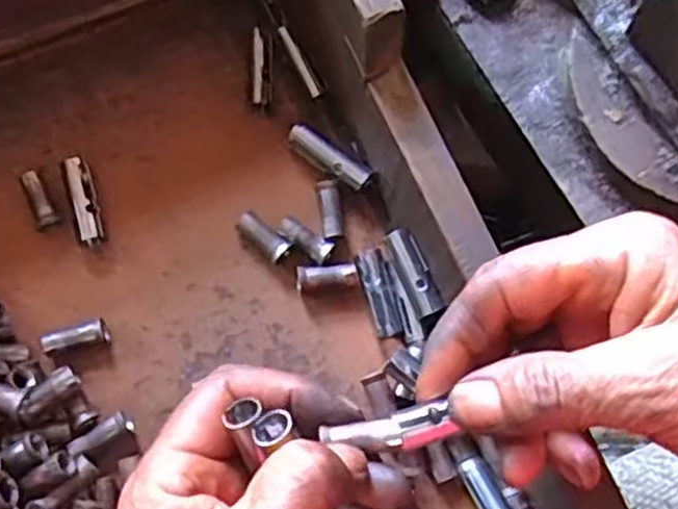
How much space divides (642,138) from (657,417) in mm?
141

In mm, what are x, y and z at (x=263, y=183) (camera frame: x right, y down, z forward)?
(-33, -31, 348)

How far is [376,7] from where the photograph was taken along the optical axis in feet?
0.938

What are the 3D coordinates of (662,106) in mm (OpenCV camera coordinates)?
(124, -56, 306)

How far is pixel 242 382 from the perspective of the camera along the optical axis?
0.241m

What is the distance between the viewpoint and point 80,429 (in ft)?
1.011

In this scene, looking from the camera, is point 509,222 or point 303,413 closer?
point 303,413

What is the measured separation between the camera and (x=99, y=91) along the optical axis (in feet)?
1.166

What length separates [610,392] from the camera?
0.213 meters

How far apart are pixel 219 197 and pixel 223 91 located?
0.163ft

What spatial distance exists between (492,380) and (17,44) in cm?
26.5

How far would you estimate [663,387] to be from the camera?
20.7 cm

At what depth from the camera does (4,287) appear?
328 millimetres

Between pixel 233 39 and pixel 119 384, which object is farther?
pixel 233 39

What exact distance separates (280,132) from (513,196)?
0.107m

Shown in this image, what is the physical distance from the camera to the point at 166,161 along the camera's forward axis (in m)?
0.347

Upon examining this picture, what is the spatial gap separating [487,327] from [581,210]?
0.338 ft

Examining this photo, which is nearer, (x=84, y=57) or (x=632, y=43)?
(x=632, y=43)

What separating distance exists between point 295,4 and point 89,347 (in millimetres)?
174

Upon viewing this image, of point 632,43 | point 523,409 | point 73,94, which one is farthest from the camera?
point 73,94

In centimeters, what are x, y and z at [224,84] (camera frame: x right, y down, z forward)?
(-5.2, -7.6, 35.7)

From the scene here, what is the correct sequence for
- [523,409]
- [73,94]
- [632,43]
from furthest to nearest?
[73,94] > [632,43] > [523,409]

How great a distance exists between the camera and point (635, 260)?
8.84 inches
